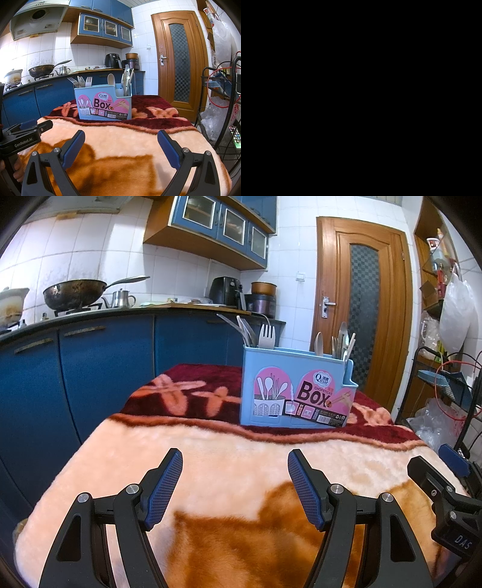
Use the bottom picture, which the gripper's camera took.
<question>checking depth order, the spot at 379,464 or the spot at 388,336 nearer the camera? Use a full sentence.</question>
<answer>In the comparison between the spot at 379,464 and the spot at 388,336, the closer to the camera is the spot at 379,464.</answer>
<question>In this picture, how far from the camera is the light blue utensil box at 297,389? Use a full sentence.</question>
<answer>The z-distance from the camera to the light blue utensil box at 297,389 is 24.6 cm.</answer>
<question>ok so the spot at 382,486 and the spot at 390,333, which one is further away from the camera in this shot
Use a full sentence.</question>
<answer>Of the spot at 382,486 and the spot at 390,333, the one with the larger depth is the spot at 390,333.</answer>
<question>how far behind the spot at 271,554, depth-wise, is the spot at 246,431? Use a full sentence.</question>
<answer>Relative to the spot at 271,554, the spot at 246,431 is further back by 14.8 cm.</answer>
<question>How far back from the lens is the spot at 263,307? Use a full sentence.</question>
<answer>The distance between the lens and the spot at 263,307 is 137.3 cm.</answer>
